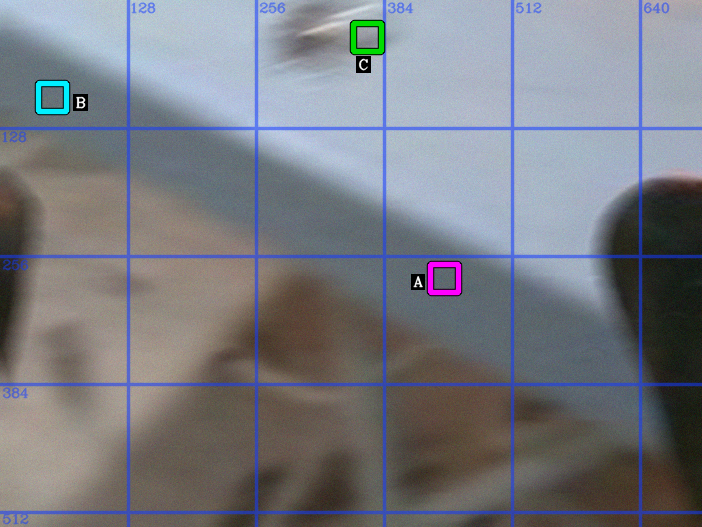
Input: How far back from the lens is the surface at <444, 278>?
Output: Depth: 304 mm.
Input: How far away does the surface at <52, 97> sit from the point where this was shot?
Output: Estimated at 339 mm.
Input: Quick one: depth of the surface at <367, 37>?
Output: That's 386 mm.
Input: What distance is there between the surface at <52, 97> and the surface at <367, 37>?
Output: roughly 135 mm
